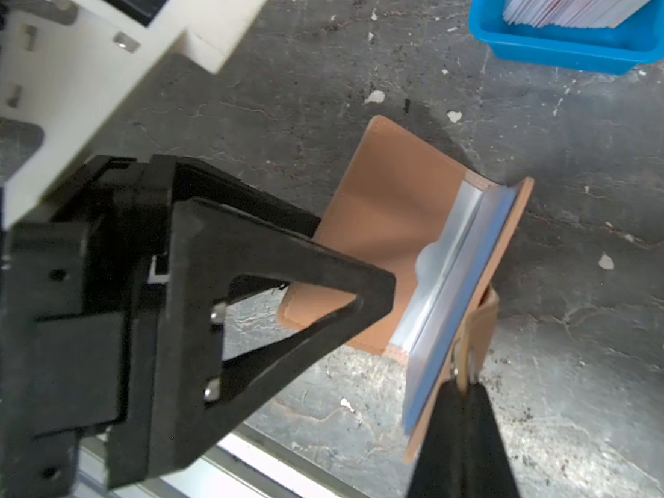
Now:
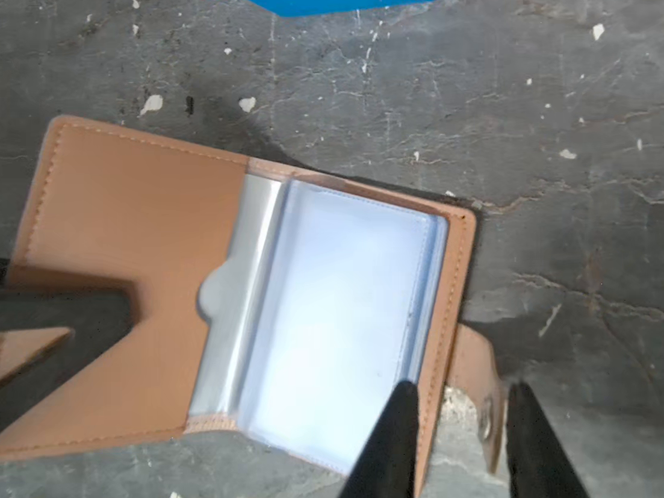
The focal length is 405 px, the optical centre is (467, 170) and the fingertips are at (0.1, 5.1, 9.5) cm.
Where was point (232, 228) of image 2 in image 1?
[446, 218]
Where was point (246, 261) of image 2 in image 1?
[448, 243]
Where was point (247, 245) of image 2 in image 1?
[451, 232]
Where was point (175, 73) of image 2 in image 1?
[398, 78]
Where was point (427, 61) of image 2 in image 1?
[606, 120]
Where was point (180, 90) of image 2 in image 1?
[400, 92]
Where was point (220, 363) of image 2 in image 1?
[414, 313]
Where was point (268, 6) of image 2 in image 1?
[491, 49]
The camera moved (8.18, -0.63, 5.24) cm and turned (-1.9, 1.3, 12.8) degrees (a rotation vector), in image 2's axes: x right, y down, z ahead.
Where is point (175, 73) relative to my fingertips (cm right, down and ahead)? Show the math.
Same point in image 1: (398, 78)
Lens distortion: small
Without the rotation = (398, 78) rotated by (1.9, -1.3, -12.8) degrees = (368, 82)
Shift in x = 368 - 175 = 193 px
Pixels from centre = 368 - 467 = -99 px
Depth = (focal length * move right - pixels from centre * move ahead) / shift = (405 * 8.18 - (-99) * 5.24) / 193 = (3312.9 - (-518.76)) / 193 = 3831.66 / 193 = 19.9 cm
Right of the camera ≈ -14.4 cm
Down from the camera ≈ -4.5 cm
From the fingertips = (right, down, depth) - fingertips = (-14.4, -4.5, 19.9) - (0.1, 5.1, 9.5) = (-14.5, -9.6, 10.4) cm
Between the fingers? no
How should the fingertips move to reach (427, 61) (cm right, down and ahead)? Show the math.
Same point in image 1: (606, 120)
Lens distortion: small
Without the rotation = (606, 120) rotated by (1.9, -1.3, -12.8) degrees = (581, 78)
Shift in x = 581 - 427 = 154 px
Pixels from centre = 581 - 467 = 114 px
Depth = (focal length * move right - pixels from centre * move ahead) / shift = (405 * 8.18 - 114 * 5.24) / 154 = (3312.9 - 597.36) / 154 = 2715.54 / 154 = 17.6 cm
Right of the camera ≈ -1.8 cm
Down from the camera ≈ -4.4 cm
From the fingertips = (right, down, depth) - fingertips = (-1.8, -4.4, 17.6) - (0.1, 5.1, 9.5) = (-1.9, -9.5, 8.1) cm
Between the fingers? no
